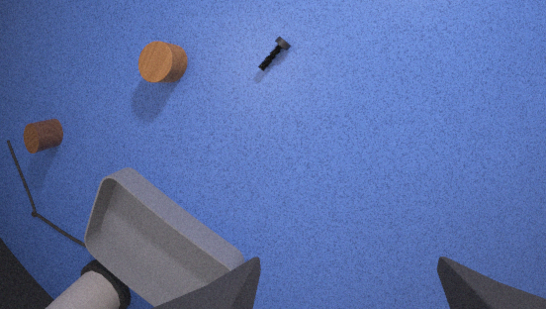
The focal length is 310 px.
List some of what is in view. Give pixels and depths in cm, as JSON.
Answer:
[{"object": "cylinder", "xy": [162, 62], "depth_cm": 28.6}, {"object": "bolt", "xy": [274, 52], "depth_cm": 28.6}, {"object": "tray", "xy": [152, 241], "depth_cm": 36.8}]

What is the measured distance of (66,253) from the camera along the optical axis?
421 millimetres

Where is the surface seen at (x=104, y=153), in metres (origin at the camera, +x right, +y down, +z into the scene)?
(-0.216, -0.006, 0.361)

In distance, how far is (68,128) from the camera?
0.368 m

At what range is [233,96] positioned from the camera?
313 millimetres

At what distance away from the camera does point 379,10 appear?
267 mm

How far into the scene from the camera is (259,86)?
306mm

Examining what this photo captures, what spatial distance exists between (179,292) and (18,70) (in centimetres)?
42.4

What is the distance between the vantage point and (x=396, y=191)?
29.8 centimetres

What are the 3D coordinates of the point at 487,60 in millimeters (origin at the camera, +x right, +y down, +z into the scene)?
(209, -100, 251)

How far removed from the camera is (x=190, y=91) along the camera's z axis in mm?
321

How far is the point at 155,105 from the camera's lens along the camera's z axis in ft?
1.092
